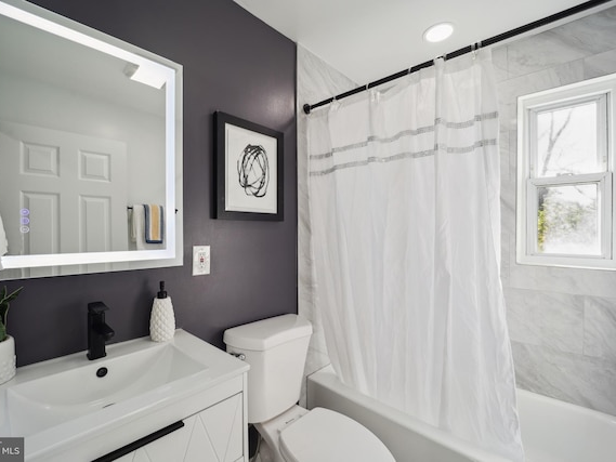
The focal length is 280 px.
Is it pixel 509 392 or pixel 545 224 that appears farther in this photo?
pixel 545 224

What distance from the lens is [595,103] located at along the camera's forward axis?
178 centimetres

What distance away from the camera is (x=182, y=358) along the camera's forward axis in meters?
1.01

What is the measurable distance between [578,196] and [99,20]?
2.65 m

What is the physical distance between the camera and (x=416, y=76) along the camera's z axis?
1.35 meters

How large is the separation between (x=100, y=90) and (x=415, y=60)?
1949mm

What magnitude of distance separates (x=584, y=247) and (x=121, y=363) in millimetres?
2508

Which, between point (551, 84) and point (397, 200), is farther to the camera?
point (551, 84)

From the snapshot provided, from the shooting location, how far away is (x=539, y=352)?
186cm

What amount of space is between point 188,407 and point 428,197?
4.01 ft

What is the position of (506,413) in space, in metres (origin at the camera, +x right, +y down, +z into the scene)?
(0.77, 0.72, 1.16)

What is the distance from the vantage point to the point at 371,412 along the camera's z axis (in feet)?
4.79

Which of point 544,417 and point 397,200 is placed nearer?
point 397,200

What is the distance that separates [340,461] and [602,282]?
1.73 meters

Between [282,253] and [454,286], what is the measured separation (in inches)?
36.4

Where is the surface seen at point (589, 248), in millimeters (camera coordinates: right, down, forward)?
(1690, 105, 1798)

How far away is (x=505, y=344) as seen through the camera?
1.14 m

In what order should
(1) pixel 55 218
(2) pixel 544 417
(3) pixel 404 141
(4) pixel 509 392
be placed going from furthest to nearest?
(2) pixel 544 417 → (3) pixel 404 141 → (4) pixel 509 392 → (1) pixel 55 218

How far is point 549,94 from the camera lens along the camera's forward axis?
1875 mm

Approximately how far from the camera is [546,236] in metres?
1.93

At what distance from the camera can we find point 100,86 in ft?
3.46

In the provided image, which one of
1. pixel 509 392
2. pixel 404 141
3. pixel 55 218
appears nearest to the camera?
pixel 55 218

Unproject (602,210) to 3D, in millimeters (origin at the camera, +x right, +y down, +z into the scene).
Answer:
(1713, -120, 1745)
